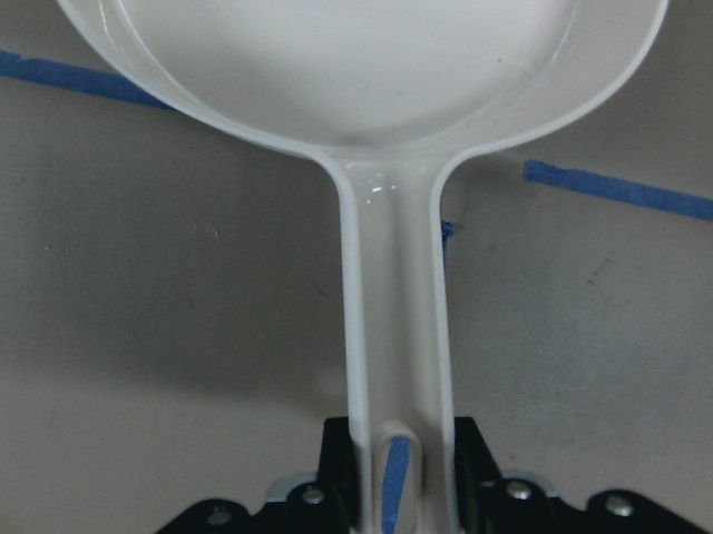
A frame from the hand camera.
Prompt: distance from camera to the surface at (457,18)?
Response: Maybe 8.5 inches.

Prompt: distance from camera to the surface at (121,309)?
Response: Maybe 8.6 inches.

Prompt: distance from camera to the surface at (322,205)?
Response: Maybe 8.8 inches.

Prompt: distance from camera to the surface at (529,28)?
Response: Maybe 8.4 inches.

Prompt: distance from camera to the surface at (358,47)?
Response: Maybe 8.5 inches.

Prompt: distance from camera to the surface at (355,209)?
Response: Maybe 6.0 inches.

